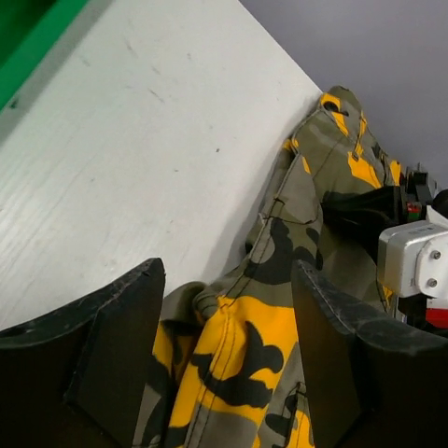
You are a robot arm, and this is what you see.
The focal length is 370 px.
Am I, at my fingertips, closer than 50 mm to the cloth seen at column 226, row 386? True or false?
false
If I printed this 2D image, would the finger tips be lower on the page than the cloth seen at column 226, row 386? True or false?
false
